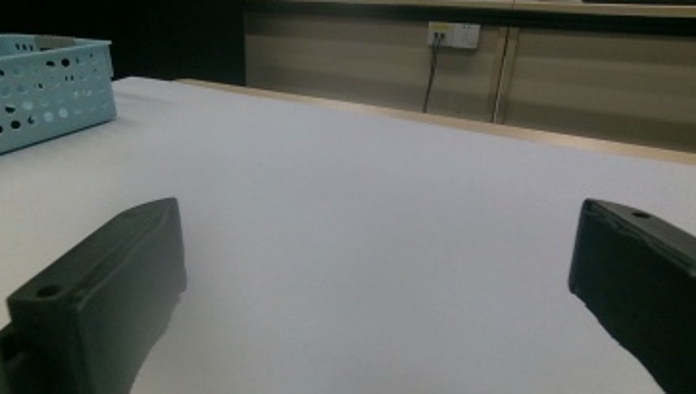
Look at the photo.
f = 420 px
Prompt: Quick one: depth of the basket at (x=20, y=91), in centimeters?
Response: about 37.0 cm

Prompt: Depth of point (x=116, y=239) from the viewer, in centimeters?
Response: about 7.1 cm

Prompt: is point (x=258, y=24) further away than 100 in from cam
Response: no

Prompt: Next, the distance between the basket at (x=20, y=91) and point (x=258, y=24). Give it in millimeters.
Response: about 1417 mm

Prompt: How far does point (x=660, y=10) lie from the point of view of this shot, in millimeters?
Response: about 1114 mm

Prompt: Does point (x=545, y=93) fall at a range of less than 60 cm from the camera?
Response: no

